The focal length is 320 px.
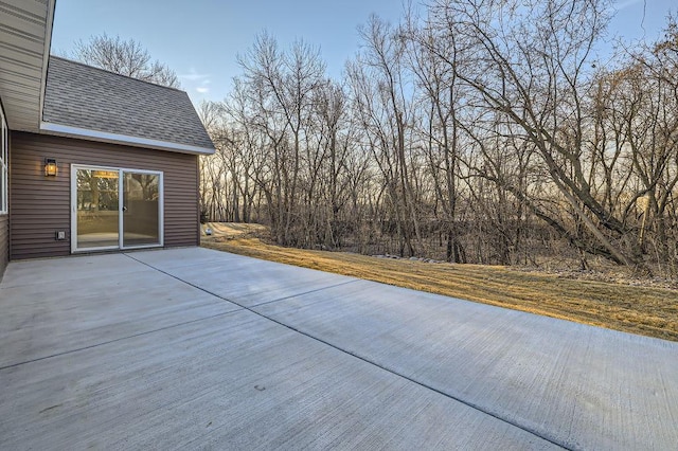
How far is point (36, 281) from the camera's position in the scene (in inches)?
155

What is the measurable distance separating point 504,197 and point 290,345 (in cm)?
700

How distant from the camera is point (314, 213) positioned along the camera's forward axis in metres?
11.3

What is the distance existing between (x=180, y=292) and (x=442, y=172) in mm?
7706

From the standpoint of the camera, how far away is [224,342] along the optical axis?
2.18 metres

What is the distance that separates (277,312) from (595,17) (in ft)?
23.6

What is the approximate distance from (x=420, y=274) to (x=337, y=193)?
739 centimetres

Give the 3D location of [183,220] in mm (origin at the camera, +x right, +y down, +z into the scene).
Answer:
(-3616, -111, 7367)

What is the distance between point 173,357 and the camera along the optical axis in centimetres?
196

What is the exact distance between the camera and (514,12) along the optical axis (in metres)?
5.73

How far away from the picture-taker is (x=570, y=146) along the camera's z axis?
6.54 meters

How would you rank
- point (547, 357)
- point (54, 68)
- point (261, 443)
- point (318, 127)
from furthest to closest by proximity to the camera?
point (318, 127), point (54, 68), point (547, 357), point (261, 443)

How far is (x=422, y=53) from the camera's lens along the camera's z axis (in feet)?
28.4

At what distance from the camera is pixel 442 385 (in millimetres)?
1670

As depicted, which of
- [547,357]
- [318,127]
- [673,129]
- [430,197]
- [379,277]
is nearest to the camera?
[547,357]

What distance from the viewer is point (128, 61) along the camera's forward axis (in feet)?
48.8

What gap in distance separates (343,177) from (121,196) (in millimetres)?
7321

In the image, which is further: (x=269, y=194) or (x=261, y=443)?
(x=269, y=194)

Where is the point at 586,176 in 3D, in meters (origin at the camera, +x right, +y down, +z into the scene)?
(5.26, -1.05, 6.73)

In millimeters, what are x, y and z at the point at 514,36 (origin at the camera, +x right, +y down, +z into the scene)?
(3467, -3740, 6254)

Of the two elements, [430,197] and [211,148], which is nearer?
[211,148]

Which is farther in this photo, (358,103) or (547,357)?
(358,103)

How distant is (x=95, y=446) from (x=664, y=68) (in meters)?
7.95
